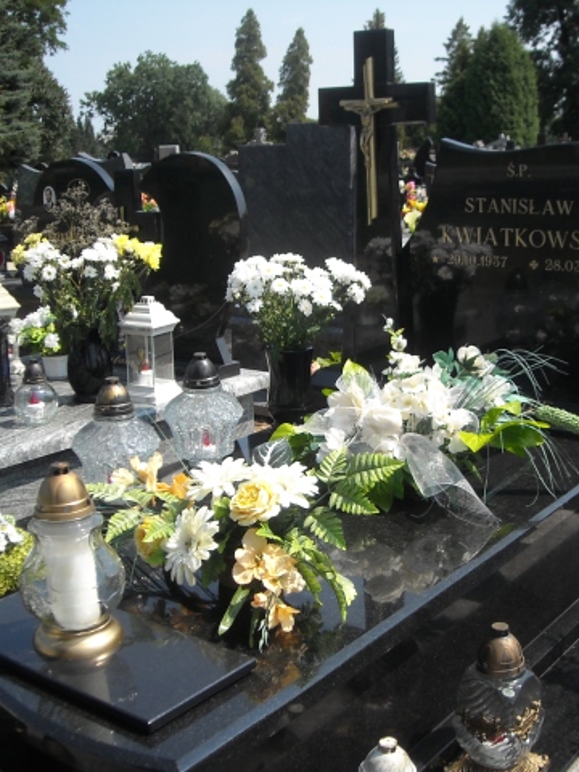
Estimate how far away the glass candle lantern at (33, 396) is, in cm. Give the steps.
Edges: (35, 359), (35, 425)
Real size ≈ 19.8 cm
Apparent size = 425 − 359 = 66 px
Focal length ≈ 1040 px
Depth = focal length × real size ÷ apparent size = 1040 × 19.8 ÷ 66 = 312.0 cm
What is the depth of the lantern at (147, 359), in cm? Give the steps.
Edges: (149, 295), (151, 406)
Real size ≈ 35.9 cm
Apparent size = √((151 − 149)² + (406 − 295)²) = 111 px
Depth = focal length × real size ÷ apparent size = 1040 × 35.9 ÷ 111 = 336.4 cm
